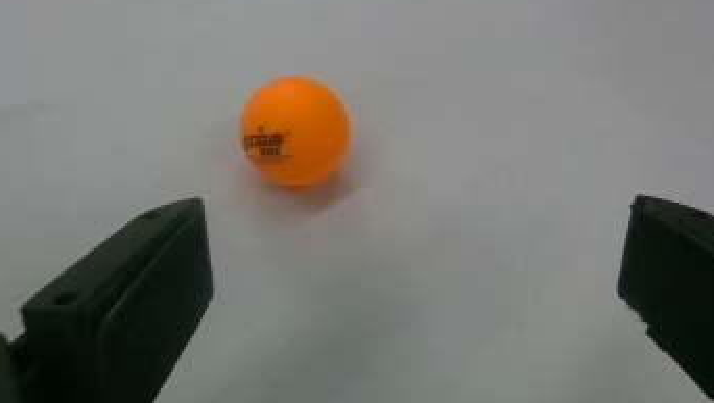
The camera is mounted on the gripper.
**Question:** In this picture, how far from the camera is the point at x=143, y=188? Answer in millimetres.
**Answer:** 174 millimetres

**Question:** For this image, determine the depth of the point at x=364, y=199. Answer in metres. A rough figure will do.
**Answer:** 0.18 metres

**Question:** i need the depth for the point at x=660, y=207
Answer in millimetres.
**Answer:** 73 millimetres

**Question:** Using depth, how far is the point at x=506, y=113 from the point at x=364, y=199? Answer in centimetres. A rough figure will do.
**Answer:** 8 centimetres

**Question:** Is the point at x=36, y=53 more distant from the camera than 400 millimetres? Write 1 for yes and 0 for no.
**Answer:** 0

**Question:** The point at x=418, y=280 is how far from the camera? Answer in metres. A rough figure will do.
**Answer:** 0.16 metres

